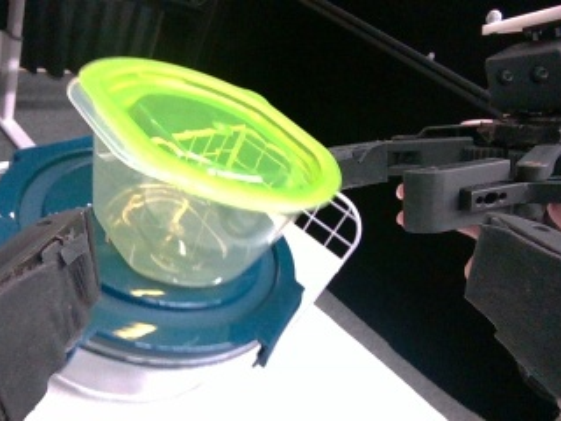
How far back from the lens is pixel column 69, row 304?
I'd estimate 2.9 inches.
depth from camera for pixel column 544, row 37
7.6 inches.
In three-dimensional space, how far apart are the blue lid at column 183, row 320 and pixel column 502, row 306?
Around 4.4 inches, point to point.
What is the direct line distance between pixel column 35, row 262 and pixel column 526, row 62?
roughly 8.5 inches
Tell me the distance from the viewpoint to pixel column 526, row 62.
The depth is 7.4 inches.
Check: the blue lid at column 183, row 320 nearer than 10 inches to camera? Write 1 for yes and 0 for no.
1
